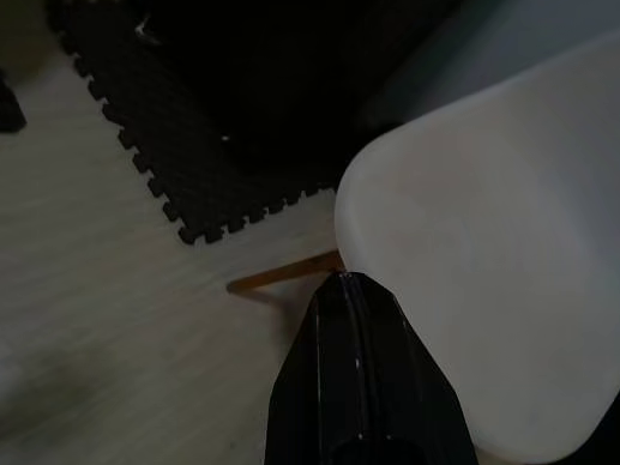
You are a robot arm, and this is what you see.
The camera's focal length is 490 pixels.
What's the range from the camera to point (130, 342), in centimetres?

It's 76.5 cm away.

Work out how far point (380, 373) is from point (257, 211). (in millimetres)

Best guess: 876 mm.

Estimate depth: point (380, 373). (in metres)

About 0.074 m.

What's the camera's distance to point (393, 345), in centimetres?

8.0 cm, roughly.

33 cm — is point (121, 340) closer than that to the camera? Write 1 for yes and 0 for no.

0

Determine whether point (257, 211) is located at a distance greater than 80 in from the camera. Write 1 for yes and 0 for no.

0

